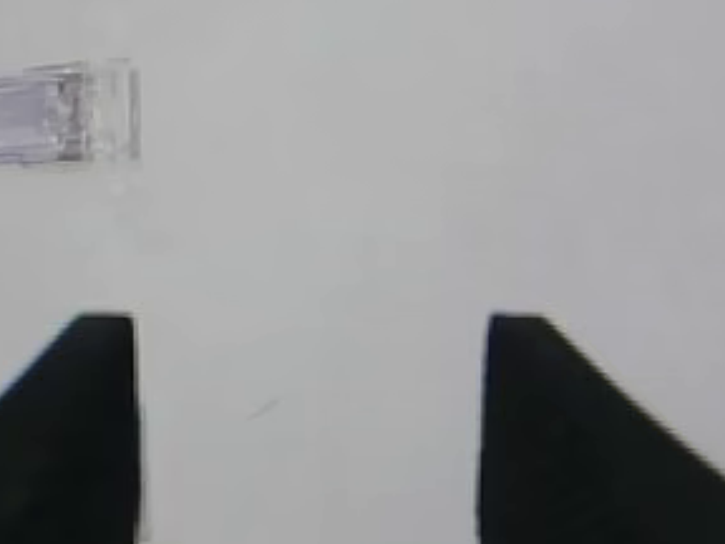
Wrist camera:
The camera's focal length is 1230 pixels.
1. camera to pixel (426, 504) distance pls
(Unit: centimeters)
32.1 cm.
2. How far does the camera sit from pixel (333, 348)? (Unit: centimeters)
34.1 cm.
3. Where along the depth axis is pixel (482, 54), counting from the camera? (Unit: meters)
0.407 m.
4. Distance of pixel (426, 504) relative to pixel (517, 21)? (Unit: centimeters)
17.7 cm.
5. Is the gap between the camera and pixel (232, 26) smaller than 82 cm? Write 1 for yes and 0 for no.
1
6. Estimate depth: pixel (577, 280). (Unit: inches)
14.3 in.
